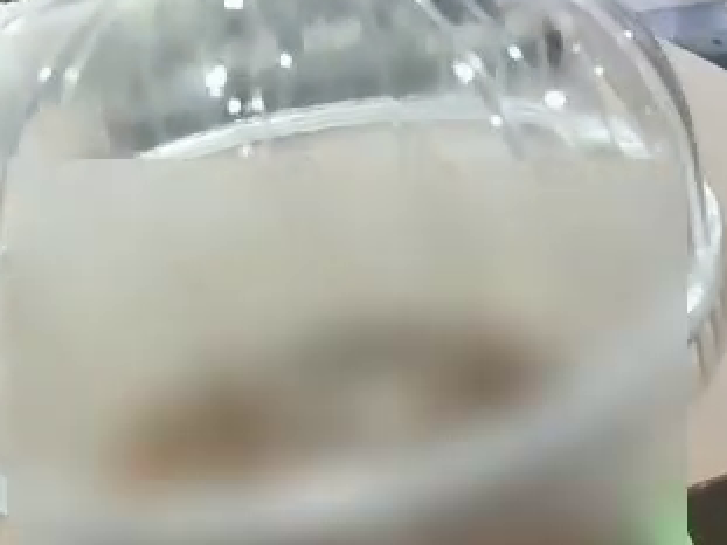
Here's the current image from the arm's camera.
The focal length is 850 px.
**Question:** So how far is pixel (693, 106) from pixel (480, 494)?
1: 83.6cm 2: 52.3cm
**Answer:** 2

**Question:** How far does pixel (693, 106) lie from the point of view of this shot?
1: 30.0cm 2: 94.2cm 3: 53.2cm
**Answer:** 3

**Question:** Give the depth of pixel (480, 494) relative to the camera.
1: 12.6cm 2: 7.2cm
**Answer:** 2

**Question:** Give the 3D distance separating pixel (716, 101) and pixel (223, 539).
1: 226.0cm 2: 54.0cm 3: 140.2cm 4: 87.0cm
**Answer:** 2

